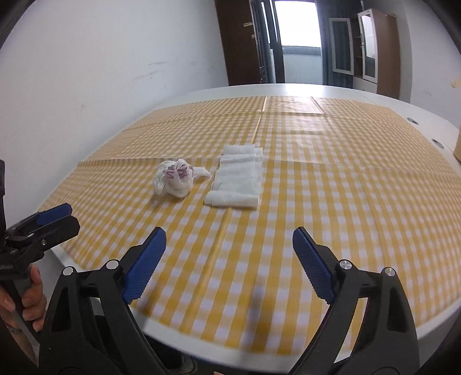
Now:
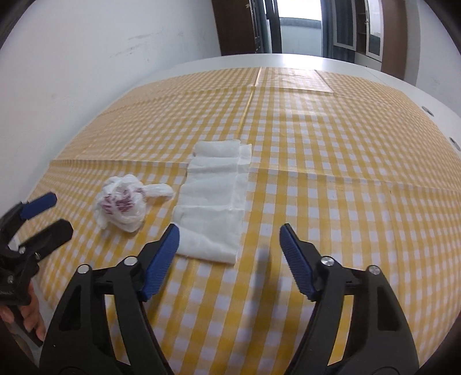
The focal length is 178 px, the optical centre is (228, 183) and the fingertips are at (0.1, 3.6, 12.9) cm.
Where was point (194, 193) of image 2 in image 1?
[226, 174]
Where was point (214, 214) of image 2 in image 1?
[243, 179]
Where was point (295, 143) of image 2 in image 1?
[292, 147]
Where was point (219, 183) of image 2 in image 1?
[243, 167]
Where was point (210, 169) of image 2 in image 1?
[236, 160]
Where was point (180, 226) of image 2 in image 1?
[219, 189]
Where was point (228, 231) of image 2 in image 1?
[253, 187]
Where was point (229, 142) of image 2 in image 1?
[247, 145]
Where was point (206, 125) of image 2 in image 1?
[228, 137]
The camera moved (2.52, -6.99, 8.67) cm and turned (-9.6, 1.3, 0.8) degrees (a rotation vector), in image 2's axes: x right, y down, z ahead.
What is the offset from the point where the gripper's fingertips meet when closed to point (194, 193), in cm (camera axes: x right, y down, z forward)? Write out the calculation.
Match in image 1: (226, 174)
Lens distortion: small
Without the rotation = (226, 174) rotated by (9.6, -1.3, -0.8) degrees = (222, 144)
Parallax in y = 144 - 193 = -49 px
Pixels from centre = 144 - 183 = -39 px
Depth = (focal length * move down - pixels from centre * move ahead) / parallax = (178 * (-6.99) - (-39) * 8.67) / (-49) = (-1244.22 - (-338.13)) / (-49) = -906.09 / (-49) = 18.5 cm
Right of the camera = (x - centre x) * depth / focal length = (194 - 228) * 18.5 / 178 = -3.5 cm
Down from the camera = (y - centre y) * depth / focal length = (193 - 183) * 18.5 / 178 = 1.0 cm
Offset = (right, down, depth) - fingertips = (-3.5, 1.0, 18.5) - (0.1, 3.6, 12.9) = (-3.6, -2.6, 5.6) cm
Would the fingertips close on that exact spot? no
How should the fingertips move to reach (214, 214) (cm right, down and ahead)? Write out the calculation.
Match in image 1: (243, 179)
Lens distortion: small
Without the rotation = (243, 179) rotated by (9.6, -1.3, -0.8) degrees = (239, 149)
Parallax in y = 149 - 214 = -65 px
Pixels from centre = 149 - 183 = -34 px
Depth = (focal length * move down - pixels from centre * move ahead) / parallax = (178 * (-6.99) - (-34) * 8.67) / (-65) = (-1244.22 - (-294.78)) / (-65) = -949.44 / (-65) = 14.6 cm
Right of the camera = (x - centre x) * depth / focal length = (214 - 228) * 14.6 / 178 = -1.1 cm
Down from the camera = (y - centre y) * depth / focal length = (214 - 183) * 14.6 / 178 = 2.5 cm
Offset = (right, down, depth) - fingertips = (-1.1, 2.5, 14.6) - (0.1, 3.6, 12.9) = (-1.2, -1.1, 1.7) cm
Would the fingertips close on that exact spot? no
